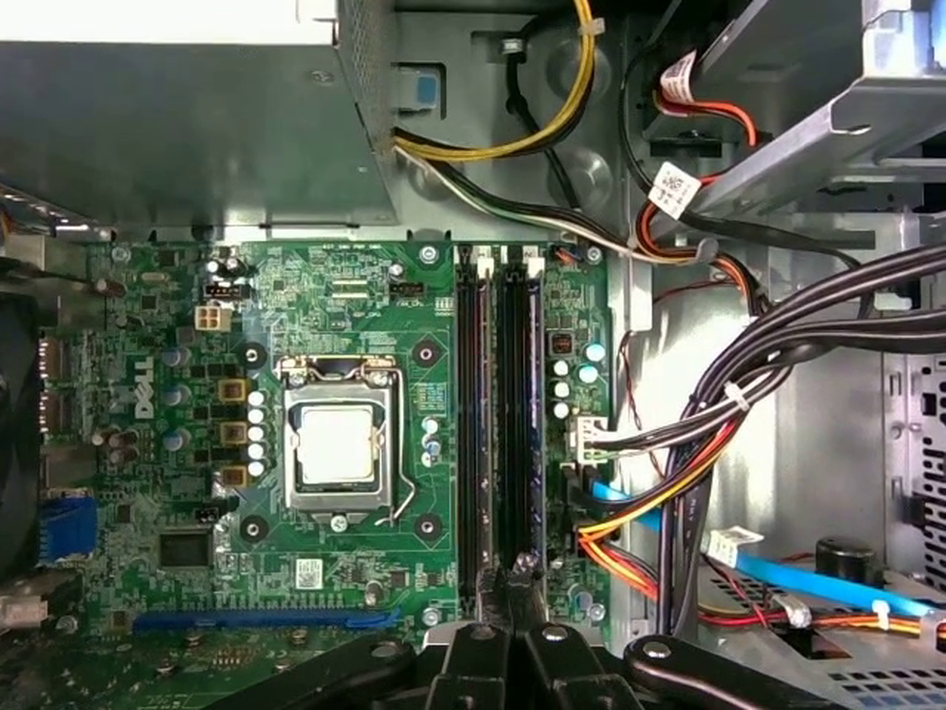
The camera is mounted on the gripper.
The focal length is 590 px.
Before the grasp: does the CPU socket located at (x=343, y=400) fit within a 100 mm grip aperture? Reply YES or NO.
YES.
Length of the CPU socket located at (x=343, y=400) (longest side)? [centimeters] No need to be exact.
I make the CPU socket located at (x=343, y=400) about 7 cm.
